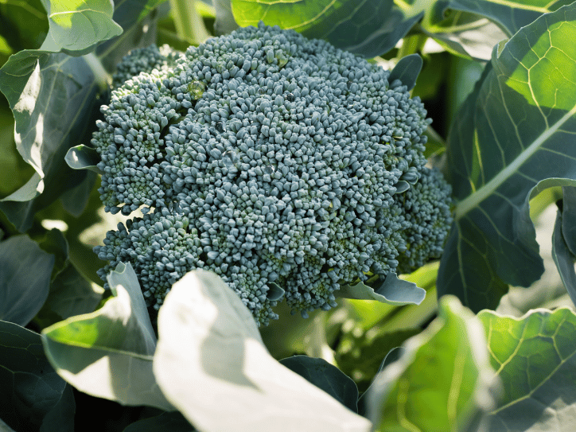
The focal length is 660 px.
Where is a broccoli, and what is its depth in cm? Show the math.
Pixel: (267, 169)
Endpoints: (91, 142), (448, 196)
Size in the image = √((448 - 91)² + (196 - 142)²) = 361 px
Actual size ≈ 15.0 cm
Depth = focal length × actual size / size in the image = 660 × 15.0 / 361 = 27.4 cm
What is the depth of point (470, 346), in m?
0.17
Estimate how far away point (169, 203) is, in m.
0.27
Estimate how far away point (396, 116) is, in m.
0.29
